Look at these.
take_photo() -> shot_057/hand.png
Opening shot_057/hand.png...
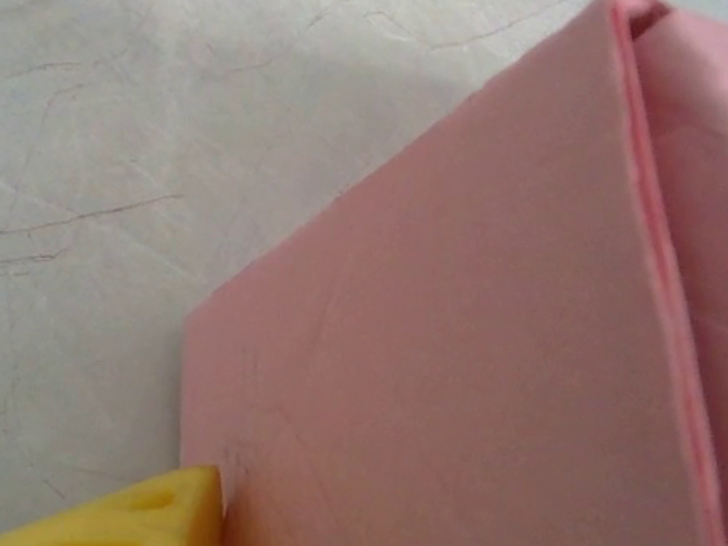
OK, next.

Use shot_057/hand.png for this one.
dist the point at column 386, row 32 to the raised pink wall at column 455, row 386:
14.8 cm.
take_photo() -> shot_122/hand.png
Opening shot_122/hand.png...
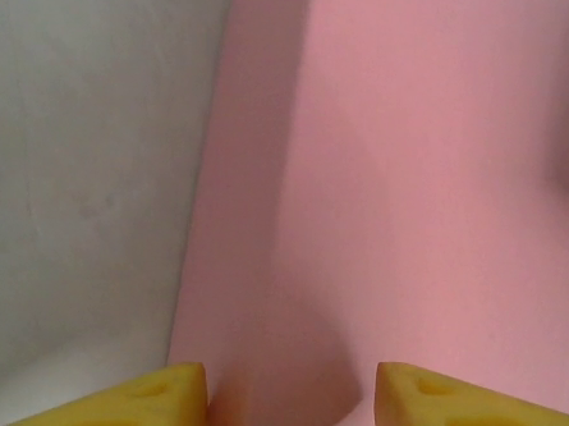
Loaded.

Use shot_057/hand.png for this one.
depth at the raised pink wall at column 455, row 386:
6.4 cm.
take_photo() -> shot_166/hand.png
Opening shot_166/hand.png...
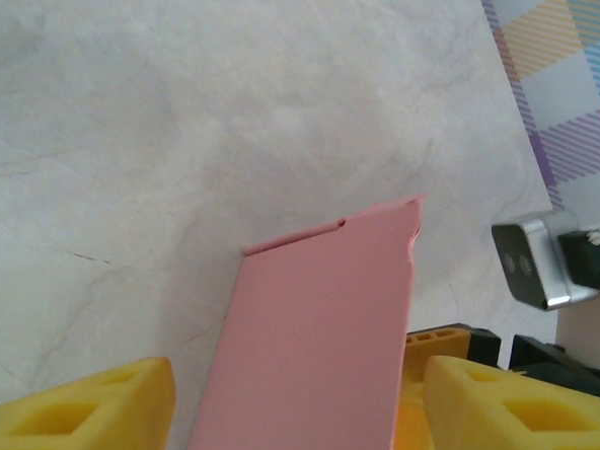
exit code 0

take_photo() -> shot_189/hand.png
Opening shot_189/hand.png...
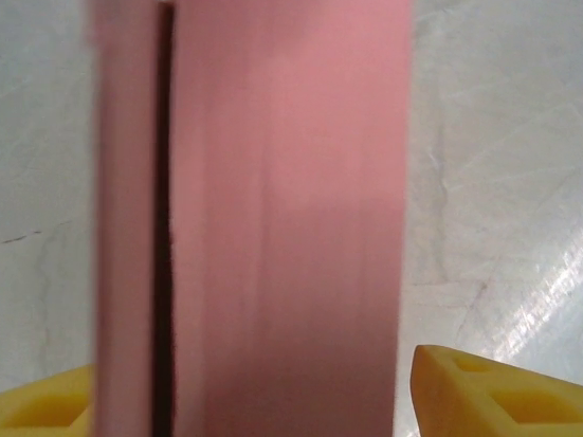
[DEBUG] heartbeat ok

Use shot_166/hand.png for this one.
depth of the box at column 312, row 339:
17.0 cm.
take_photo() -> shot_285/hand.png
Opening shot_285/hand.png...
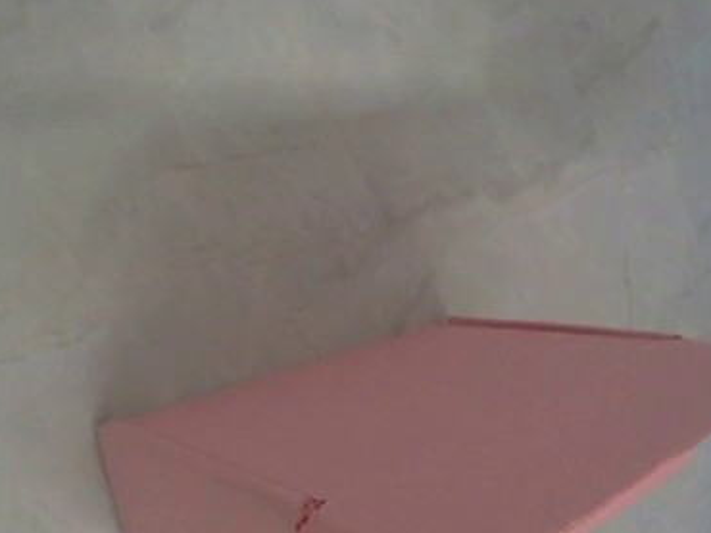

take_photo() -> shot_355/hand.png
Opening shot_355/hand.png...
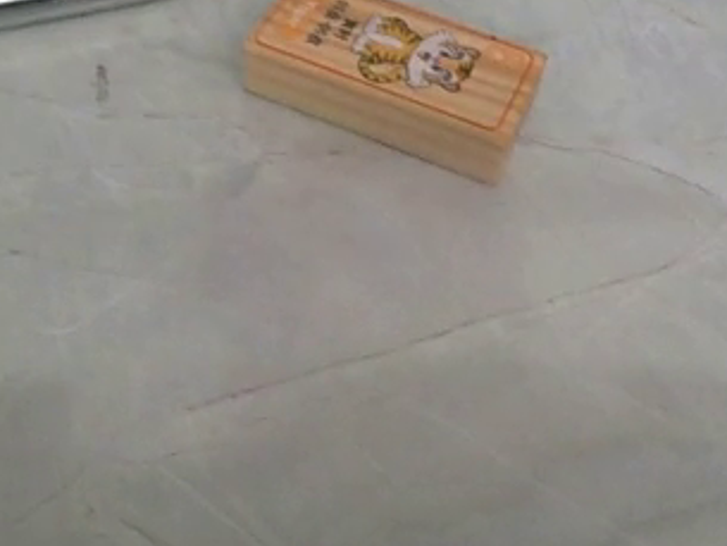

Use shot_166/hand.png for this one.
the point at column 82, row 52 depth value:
23.0 cm.
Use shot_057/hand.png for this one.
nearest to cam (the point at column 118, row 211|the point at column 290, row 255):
The point at column 290, row 255.
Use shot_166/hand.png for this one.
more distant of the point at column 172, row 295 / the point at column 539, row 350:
The point at column 172, row 295.
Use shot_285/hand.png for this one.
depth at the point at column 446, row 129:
32.7 cm.
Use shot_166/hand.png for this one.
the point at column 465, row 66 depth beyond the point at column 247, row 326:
28.3 cm.
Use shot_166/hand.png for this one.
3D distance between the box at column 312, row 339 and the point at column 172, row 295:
10.3 cm.
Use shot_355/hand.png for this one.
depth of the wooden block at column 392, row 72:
19.2 cm.
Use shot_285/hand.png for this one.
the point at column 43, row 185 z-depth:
21.6 cm.
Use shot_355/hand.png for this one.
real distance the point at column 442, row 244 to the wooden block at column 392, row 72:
3.8 cm.
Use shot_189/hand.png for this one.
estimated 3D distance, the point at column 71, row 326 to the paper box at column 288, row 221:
15.3 cm.
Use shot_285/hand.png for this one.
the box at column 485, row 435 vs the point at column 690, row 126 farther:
The point at column 690, row 126.
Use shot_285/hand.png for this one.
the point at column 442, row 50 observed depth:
32.8 cm.
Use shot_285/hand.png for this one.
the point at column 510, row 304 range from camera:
34.7 cm.
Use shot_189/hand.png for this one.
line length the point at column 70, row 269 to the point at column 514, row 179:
19.1 cm.
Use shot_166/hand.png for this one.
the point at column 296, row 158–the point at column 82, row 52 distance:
15.6 cm.
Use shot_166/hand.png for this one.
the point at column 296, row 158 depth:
31.0 cm.
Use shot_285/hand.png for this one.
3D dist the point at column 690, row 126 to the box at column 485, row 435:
35.2 cm.
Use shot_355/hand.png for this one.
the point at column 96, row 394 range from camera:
16.3 cm.
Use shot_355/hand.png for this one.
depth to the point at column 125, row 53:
20.9 cm.
